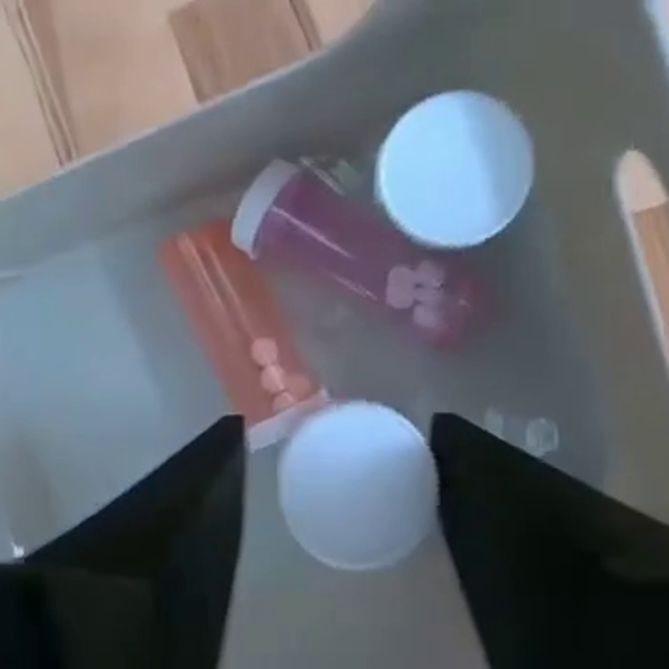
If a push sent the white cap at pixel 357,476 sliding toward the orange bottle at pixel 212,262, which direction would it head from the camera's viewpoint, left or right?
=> left
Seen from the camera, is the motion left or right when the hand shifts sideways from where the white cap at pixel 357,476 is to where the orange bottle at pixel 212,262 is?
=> left
